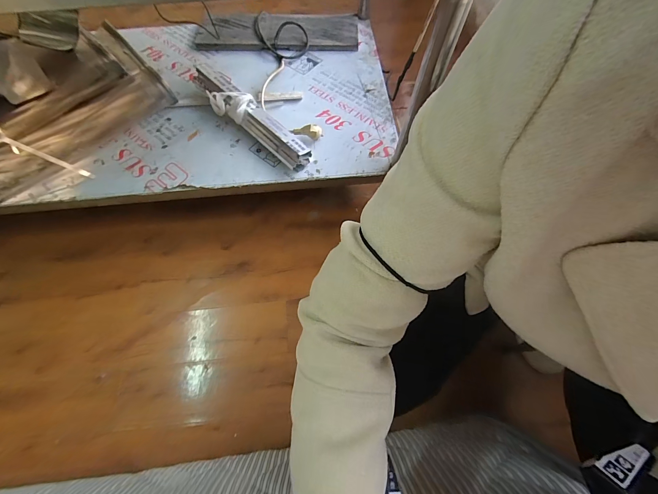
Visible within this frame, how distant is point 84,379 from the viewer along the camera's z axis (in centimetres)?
72.1

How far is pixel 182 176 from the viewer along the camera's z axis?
73.9cm

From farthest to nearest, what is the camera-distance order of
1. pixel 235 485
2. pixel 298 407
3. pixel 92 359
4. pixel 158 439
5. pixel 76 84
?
pixel 76 84 → pixel 92 359 → pixel 158 439 → pixel 235 485 → pixel 298 407

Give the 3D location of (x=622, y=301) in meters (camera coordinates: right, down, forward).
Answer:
(0.161, 0.030, 0.159)

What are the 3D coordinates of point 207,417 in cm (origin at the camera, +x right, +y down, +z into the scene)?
(-27.9, 39.3, 66.6)

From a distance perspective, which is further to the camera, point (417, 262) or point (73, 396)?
point (73, 396)

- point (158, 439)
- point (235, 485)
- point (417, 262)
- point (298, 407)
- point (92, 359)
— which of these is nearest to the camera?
point (417, 262)

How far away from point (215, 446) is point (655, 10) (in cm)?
82.7

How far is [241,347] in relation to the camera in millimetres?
732

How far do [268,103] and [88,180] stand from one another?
511 mm

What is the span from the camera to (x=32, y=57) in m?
0.743

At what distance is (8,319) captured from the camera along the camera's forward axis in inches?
31.00

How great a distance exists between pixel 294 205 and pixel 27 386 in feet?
2.680

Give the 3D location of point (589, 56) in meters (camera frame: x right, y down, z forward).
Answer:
(0.081, -0.060, 0.091)

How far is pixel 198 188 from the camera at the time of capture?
2.360 ft

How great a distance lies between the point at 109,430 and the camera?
2.168 ft

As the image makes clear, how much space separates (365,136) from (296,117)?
0.677 feet

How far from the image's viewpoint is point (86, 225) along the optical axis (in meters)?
0.871

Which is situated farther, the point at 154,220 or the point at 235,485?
the point at 154,220

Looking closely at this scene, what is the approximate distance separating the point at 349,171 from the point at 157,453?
78.0cm

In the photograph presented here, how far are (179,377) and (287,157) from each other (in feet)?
1.969

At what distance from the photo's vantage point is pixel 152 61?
3.068 ft
